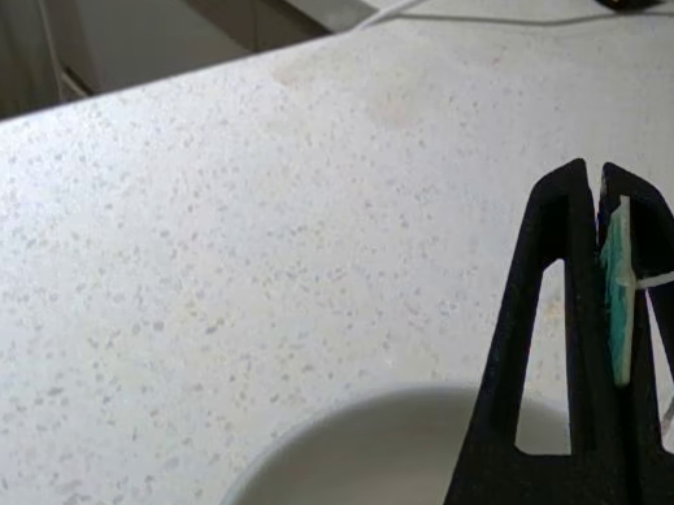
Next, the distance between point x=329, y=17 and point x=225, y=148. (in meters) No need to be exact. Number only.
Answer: 0.23
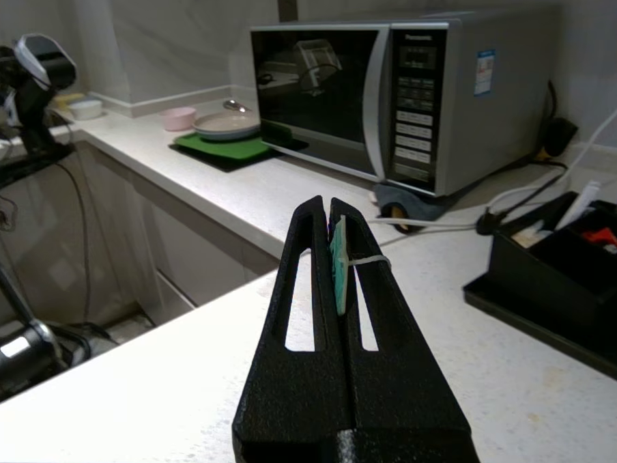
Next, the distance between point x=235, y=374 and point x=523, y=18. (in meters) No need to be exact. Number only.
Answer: 0.70
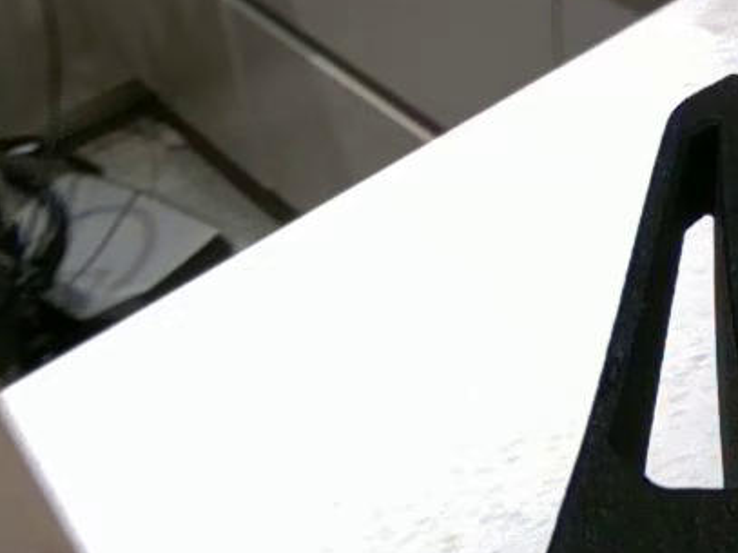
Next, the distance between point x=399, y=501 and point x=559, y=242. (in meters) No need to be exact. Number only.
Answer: 0.14
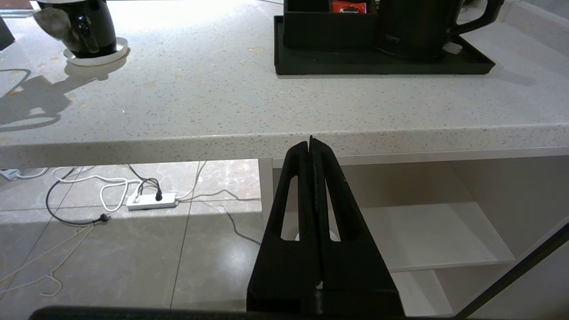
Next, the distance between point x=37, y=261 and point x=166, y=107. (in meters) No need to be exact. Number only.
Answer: 1.21
